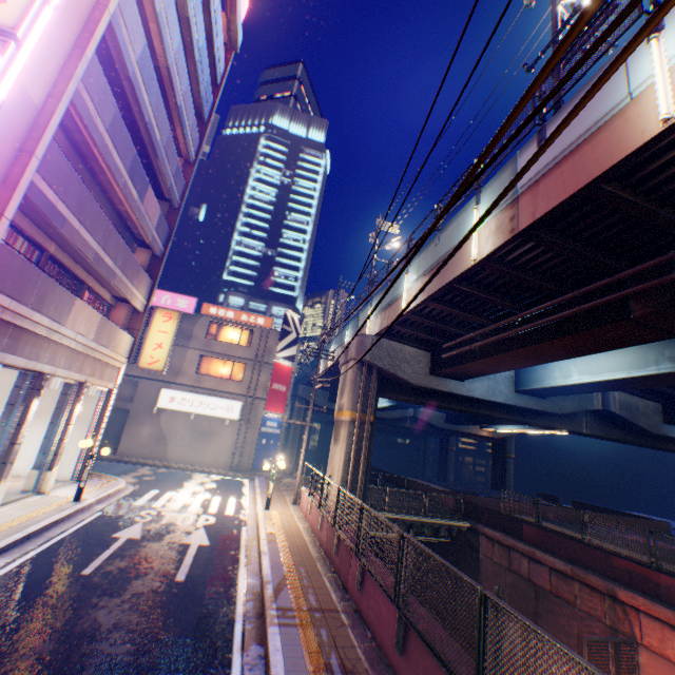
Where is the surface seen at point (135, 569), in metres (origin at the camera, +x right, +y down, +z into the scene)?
(-5.07, 5.81, 8.48)

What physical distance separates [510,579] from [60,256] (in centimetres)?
2415

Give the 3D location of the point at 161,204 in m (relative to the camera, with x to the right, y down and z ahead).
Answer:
(-10.11, -7.68, 19.42)

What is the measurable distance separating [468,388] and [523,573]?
8907 millimetres

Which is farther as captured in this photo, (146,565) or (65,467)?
(65,467)

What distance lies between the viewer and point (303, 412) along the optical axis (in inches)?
1679

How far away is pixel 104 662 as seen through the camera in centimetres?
530

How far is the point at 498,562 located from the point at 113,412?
30.3 metres

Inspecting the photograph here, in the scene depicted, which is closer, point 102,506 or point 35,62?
point 35,62

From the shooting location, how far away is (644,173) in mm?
6617

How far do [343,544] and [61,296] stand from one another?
11469mm

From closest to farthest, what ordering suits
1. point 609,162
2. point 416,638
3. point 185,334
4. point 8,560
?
point 416,638
point 609,162
point 8,560
point 185,334

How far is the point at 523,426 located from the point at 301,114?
70814 mm

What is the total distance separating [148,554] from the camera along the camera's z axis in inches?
371

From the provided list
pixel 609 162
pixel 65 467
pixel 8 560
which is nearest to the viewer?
pixel 609 162

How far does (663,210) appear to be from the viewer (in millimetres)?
7289

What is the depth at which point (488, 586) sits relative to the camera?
1781 centimetres

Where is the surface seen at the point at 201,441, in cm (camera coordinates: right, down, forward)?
(-1047, 802, 2606)

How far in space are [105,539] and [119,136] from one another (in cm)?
1322

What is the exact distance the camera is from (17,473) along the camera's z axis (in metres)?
14.8

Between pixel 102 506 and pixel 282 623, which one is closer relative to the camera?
pixel 282 623

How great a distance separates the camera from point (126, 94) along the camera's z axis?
43.0ft

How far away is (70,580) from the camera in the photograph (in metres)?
7.47
